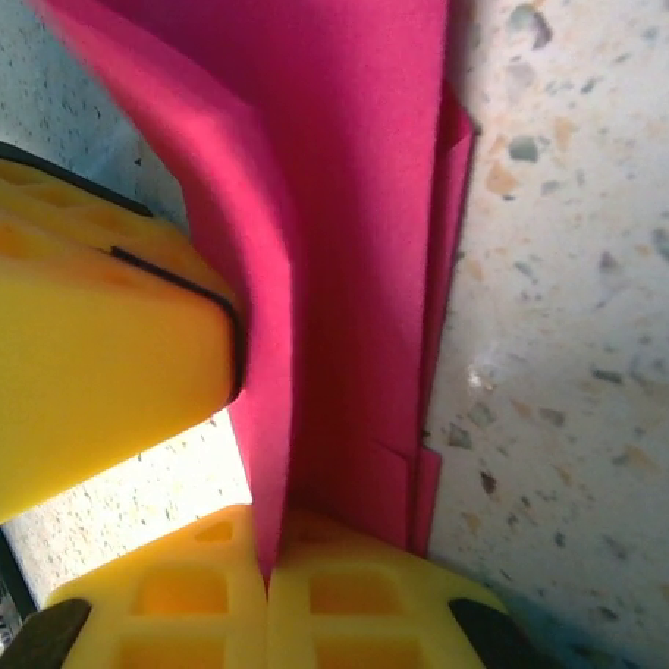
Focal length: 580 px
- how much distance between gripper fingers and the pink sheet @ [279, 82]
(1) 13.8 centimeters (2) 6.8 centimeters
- 2
